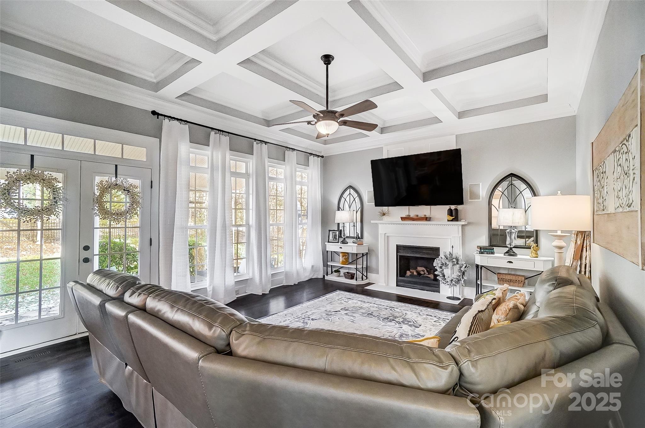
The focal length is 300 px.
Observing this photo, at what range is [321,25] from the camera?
2.72 metres

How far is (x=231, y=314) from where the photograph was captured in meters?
1.40

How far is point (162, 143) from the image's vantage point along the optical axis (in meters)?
3.97

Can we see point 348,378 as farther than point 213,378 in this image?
No

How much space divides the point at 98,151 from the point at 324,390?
387 cm

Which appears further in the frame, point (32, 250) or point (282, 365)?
point (32, 250)

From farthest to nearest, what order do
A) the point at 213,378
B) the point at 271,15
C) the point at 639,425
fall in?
the point at 271,15
the point at 639,425
the point at 213,378

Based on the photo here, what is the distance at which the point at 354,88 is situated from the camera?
3.97 meters

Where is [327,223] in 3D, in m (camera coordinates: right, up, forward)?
(0.10, -0.20, 6.66)

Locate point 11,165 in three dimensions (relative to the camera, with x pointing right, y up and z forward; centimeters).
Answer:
(-300, 47, 292)

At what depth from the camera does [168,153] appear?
158 inches

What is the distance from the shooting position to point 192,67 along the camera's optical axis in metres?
3.15

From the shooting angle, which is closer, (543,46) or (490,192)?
(543,46)

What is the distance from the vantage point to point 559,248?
329cm

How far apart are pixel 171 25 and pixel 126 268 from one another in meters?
2.79

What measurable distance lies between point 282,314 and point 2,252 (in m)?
2.94

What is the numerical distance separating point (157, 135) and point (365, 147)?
3.67 meters

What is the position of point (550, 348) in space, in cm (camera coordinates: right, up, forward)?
(81, -48, 108)

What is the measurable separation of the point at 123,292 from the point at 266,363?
1.33 metres

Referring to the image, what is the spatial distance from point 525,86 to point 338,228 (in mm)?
3948

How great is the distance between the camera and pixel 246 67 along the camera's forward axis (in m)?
3.15

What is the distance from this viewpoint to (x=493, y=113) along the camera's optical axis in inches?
174

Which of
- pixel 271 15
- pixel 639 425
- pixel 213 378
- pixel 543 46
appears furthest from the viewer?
pixel 543 46
